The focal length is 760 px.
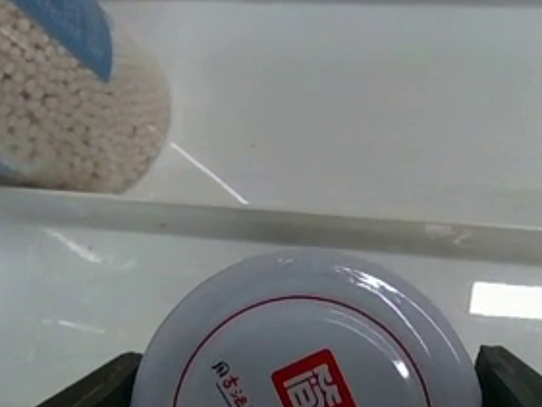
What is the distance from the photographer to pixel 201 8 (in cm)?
26.4

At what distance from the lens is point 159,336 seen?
0.125m

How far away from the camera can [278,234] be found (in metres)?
0.237

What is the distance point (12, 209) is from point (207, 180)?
64mm

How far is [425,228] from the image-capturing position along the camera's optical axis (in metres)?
0.224

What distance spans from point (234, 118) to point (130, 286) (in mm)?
63

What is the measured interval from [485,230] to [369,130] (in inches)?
1.90

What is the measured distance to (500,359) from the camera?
128mm

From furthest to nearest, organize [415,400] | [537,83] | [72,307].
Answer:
[72,307] → [537,83] → [415,400]

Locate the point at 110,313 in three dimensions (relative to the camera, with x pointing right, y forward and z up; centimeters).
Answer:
(-5.1, 24.6, -3.6)

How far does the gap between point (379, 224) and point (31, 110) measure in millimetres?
101

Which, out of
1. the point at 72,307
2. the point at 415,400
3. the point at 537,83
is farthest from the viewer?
the point at 72,307

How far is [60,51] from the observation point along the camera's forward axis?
0.193m

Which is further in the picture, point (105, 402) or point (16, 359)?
point (16, 359)

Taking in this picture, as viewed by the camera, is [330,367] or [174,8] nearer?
[330,367]

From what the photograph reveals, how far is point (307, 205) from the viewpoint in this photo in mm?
236

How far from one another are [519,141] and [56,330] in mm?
158

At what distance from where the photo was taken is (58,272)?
25.3cm

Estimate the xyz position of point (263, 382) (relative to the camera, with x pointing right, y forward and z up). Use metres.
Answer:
(-0.001, 0.116, -0.028)

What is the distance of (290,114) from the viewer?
246 millimetres

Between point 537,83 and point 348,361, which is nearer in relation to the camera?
point 348,361

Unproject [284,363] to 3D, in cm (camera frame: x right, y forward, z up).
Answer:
(0.2, 11.6, -2.5)
